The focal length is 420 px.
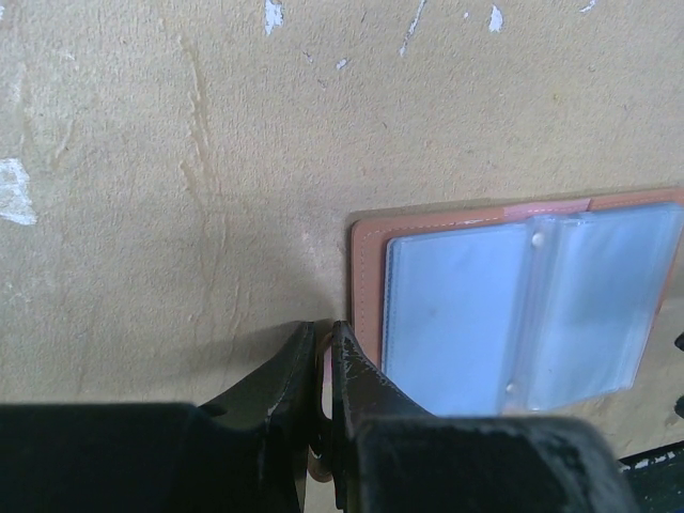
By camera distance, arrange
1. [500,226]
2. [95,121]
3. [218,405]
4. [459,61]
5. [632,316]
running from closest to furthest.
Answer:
[218,405] < [95,121] < [459,61] < [500,226] < [632,316]

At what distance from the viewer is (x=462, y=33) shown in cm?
12.9

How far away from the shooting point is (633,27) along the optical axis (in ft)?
0.484

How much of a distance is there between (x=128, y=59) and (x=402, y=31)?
7.6 cm

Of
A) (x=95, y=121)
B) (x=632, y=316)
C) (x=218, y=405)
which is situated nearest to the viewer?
(x=218, y=405)

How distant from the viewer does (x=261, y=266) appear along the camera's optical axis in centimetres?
13.7

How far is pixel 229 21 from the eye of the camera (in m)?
0.109

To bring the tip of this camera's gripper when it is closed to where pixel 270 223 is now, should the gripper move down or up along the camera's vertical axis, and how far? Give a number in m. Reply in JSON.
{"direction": "up", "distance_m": 0.036}

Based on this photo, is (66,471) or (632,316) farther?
(632,316)

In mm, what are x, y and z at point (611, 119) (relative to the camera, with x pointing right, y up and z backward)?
(103, 55, -160)

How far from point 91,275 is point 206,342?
41mm

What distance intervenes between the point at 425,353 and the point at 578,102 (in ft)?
0.363

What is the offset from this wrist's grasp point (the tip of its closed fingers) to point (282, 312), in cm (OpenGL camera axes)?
(-1.4, 0.7, 0.3)

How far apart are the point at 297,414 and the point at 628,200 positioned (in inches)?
6.99

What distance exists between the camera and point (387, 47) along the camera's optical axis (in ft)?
0.406

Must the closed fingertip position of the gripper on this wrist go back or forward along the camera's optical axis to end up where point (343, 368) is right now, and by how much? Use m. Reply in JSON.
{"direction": "back", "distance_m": 0.052}

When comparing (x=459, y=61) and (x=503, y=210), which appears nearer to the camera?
(x=459, y=61)

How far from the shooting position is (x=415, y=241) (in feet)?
0.480

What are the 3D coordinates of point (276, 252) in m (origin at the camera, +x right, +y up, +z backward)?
(-0.023, 0.002, -0.137)

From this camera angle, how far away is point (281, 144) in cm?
12.4

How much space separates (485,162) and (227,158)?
0.294 feet

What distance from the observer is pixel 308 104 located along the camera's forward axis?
0.402 ft

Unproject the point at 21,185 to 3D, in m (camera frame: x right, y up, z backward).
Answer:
(-0.085, 0.020, -0.107)

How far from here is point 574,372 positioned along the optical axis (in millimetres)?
195

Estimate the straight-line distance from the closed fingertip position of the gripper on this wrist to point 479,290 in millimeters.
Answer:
63

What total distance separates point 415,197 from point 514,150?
1.65 inches

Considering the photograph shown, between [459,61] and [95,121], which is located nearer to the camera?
[95,121]
